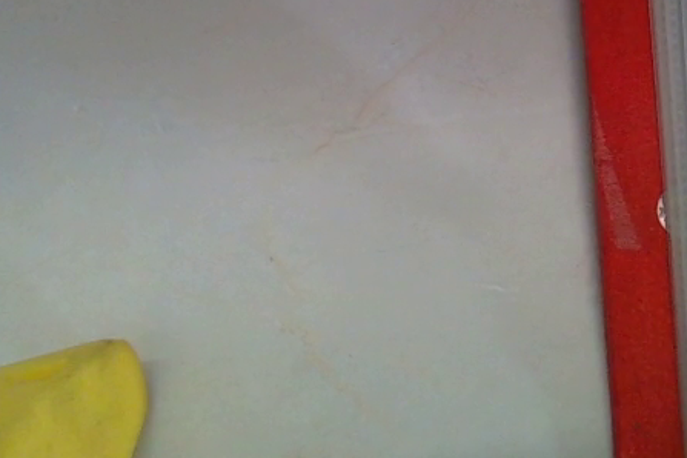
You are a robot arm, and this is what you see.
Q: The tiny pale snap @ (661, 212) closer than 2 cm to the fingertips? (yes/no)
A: no
